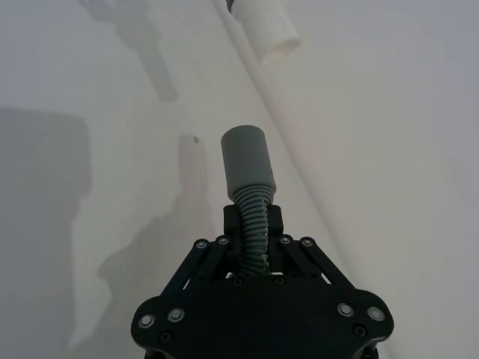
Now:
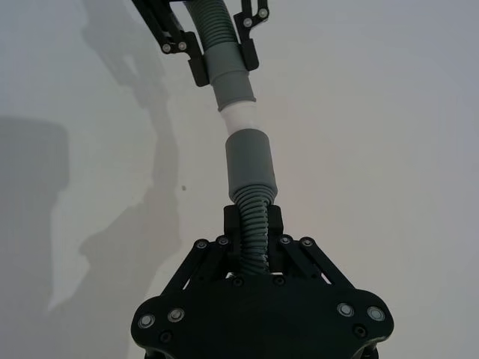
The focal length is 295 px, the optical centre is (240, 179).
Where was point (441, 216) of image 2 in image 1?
out of view
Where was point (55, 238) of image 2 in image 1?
[28, 228]
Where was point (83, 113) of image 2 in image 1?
[28, 62]
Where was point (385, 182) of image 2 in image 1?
[420, 93]
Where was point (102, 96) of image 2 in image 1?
[51, 38]
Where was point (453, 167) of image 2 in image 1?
out of view
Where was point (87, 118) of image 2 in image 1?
[35, 69]
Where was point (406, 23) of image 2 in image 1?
out of view
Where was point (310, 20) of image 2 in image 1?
out of view
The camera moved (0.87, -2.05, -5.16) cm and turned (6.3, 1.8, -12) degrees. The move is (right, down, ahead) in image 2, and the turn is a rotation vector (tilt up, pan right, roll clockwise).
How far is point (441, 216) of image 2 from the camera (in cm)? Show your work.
Match in image 1: out of view, so can't triangulate
Estimated depth ≈ 38.4 cm
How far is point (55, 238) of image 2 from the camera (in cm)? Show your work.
Match in image 1: (28, 228)
Lens distortion: small
Without the rotation = (28, 228) rotated by (-6.3, -1.8, 12) degrees = (1, 215)
Shift in x = 1 - 55 = -54 px
Pixels from centre = 1 - 240 = -239 px
Depth = (focal length * move right - pixels from centre * move ahead) / shift = (295 * 0.87 - (-239) * (-5.16)) / (-54) = (256.65 - 1233.24) / (-54) = -976.59 / (-54) = 18.1 cm
